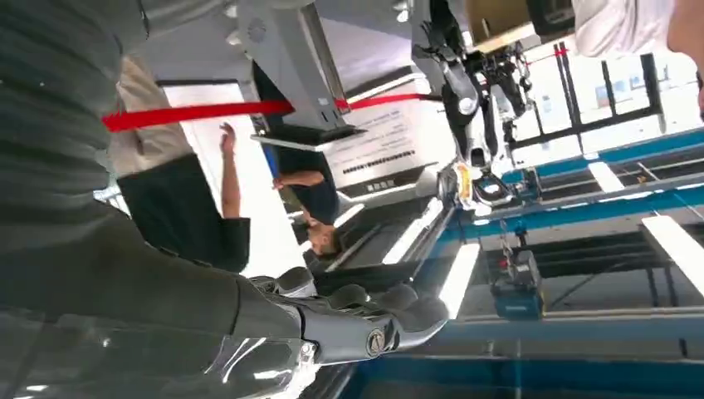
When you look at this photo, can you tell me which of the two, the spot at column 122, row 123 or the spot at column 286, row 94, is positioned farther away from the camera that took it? The spot at column 286, row 94 is further.
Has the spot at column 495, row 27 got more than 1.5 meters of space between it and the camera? yep
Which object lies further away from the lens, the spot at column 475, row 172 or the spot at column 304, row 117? The spot at column 475, row 172 sits farther back.
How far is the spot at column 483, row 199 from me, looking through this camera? 2.21 meters.
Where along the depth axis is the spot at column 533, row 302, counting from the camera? The depth is 2.15 meters.
